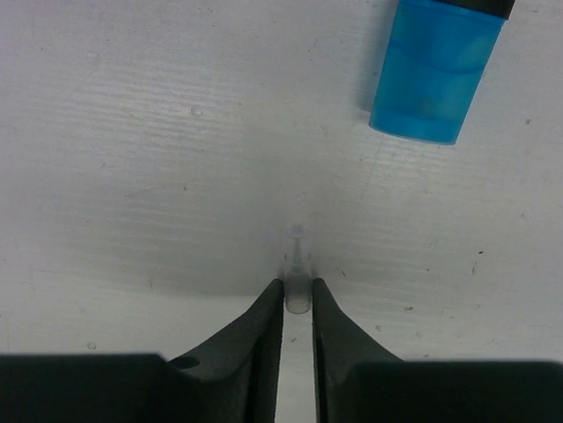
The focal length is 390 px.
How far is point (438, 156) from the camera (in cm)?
12.5
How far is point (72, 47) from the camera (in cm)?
10.6
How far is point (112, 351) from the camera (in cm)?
16.8
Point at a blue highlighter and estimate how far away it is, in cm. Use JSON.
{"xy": [443, 39], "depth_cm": 9.3}
